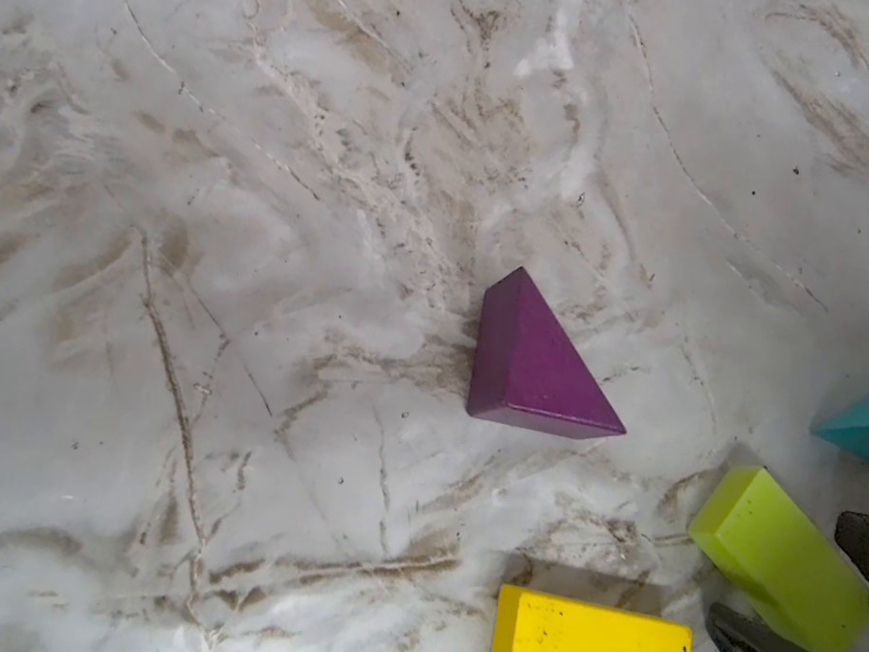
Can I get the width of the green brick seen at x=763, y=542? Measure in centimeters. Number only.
3.2
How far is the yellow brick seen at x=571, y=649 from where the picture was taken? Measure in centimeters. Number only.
19.6
